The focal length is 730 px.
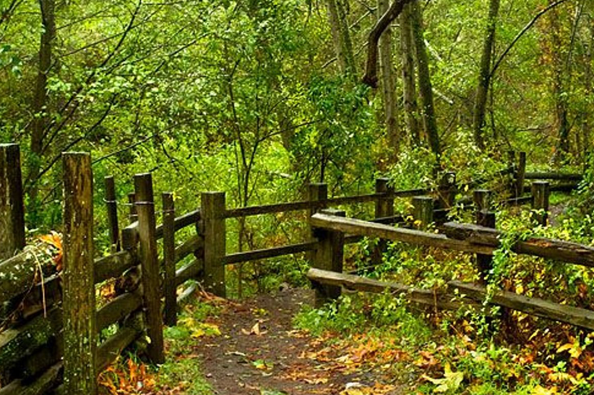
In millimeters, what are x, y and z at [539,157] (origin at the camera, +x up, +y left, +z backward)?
(1372, -8347, -24463)

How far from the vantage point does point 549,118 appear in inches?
960

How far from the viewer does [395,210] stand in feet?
42.7

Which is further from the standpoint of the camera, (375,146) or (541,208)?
(375,146)

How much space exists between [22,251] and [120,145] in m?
8.08

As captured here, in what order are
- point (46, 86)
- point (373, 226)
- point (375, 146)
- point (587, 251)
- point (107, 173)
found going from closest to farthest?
point (587, 251)
point (373, 226)
point (46, 86)
point (107, 173)
point (375, 146)

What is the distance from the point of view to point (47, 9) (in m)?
10.8

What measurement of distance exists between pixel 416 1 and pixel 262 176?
5.32 meters

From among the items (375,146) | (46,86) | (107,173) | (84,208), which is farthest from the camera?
(375,146)

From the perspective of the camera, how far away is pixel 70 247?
4550mm

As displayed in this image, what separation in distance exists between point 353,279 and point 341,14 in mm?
9052

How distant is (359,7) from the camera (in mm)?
22102

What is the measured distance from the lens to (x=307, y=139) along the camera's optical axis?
13595 millimetres

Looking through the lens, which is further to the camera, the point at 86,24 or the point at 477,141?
the point at 477,141

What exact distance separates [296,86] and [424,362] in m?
7.96

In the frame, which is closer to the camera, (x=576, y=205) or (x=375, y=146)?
(x=576, y=205)

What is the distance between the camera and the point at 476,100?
703 inches

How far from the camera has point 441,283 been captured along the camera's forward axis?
24.3ft

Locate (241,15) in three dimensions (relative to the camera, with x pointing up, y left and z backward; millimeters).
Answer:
(2968, 892, -11881)

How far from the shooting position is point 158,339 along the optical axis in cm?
700

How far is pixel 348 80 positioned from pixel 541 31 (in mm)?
10502

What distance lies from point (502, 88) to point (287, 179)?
1215 cm

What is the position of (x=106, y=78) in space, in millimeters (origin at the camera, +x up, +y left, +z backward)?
(1657, 2647, -10364)
